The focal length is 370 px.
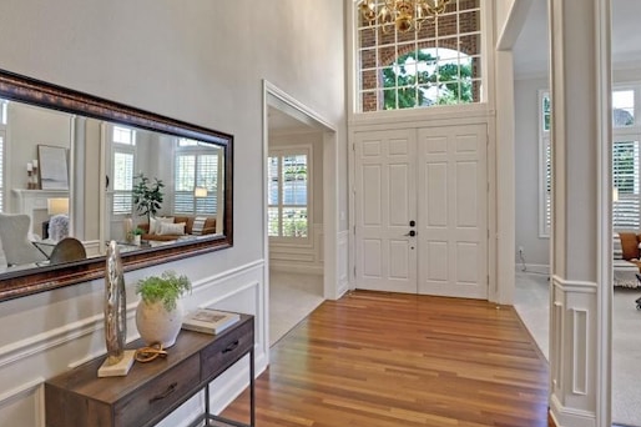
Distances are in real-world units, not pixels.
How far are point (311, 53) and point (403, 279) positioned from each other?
3467 mm

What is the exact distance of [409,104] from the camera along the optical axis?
5.72 meters

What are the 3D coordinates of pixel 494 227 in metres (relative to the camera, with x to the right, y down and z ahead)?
(2.36, 0.18, 5.26)

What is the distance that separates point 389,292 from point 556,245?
3.35 meters

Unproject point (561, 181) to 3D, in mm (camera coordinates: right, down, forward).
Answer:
(1518, -207, 2452)

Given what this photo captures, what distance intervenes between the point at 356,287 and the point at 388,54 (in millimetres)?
3677

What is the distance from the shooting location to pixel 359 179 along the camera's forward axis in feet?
19.2

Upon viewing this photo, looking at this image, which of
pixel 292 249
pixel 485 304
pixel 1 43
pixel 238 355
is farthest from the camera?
pixel 292 249

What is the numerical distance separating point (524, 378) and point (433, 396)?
85 centimetres

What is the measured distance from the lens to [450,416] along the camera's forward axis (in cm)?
261

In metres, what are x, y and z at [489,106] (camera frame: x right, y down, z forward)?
(2.31, -1.47, 5.21)

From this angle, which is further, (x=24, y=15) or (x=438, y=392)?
(x=438, y=392)

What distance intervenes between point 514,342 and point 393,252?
214 cm

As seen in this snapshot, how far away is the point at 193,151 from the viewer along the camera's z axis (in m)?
2.35

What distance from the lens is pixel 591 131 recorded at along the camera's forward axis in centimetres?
236

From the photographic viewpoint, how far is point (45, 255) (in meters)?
1.46

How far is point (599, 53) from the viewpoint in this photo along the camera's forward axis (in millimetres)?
2324

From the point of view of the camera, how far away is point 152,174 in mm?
2039

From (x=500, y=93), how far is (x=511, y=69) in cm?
35

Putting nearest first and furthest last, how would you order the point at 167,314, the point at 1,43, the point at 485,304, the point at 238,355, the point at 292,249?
the point at 1,43 < the point at 167,314 < the point at 238,355 < the point at 485,304 < the point at 292,249

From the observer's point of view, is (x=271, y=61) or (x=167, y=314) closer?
(x=167, y=314)

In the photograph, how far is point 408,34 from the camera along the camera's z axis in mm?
5697

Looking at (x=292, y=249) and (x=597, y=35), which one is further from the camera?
(x=292, y=249)
